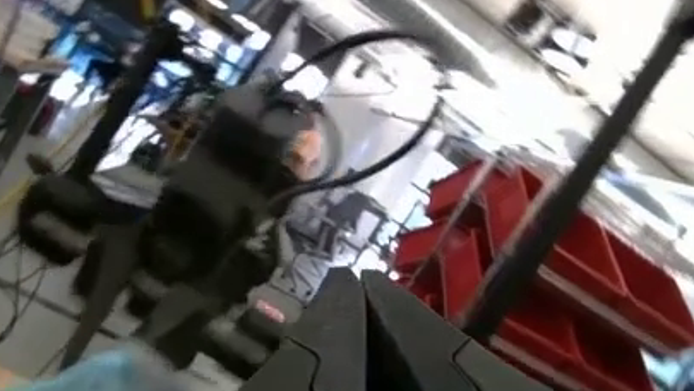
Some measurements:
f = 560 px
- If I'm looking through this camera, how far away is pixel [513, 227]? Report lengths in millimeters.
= 2158
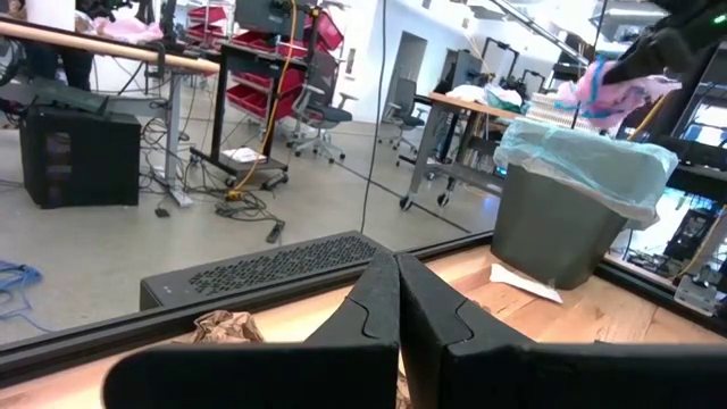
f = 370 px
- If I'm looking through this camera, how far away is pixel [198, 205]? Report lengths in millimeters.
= 2332
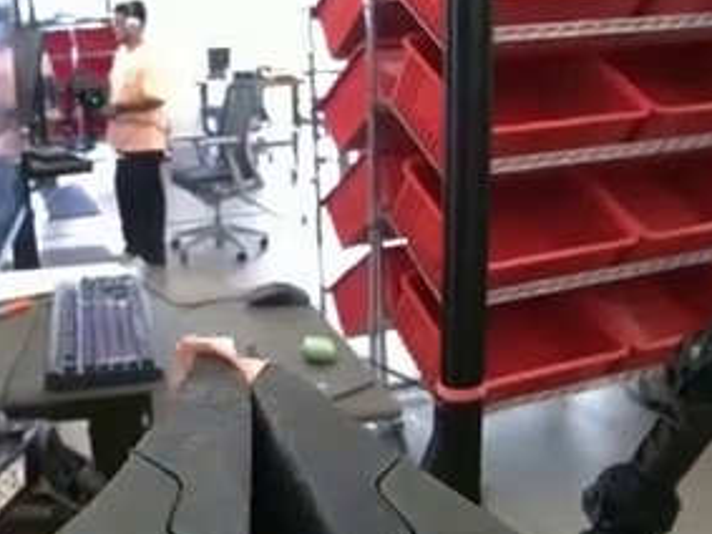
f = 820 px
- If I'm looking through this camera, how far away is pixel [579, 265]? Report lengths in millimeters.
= 2314
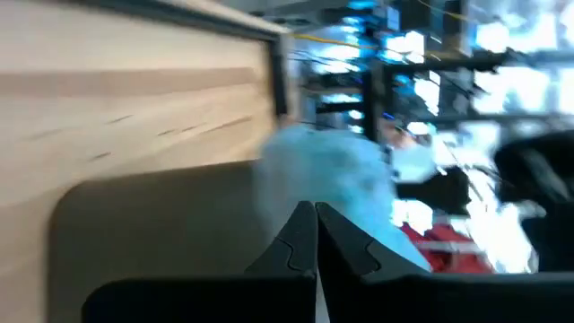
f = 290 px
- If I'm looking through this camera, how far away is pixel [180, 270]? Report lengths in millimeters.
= 188
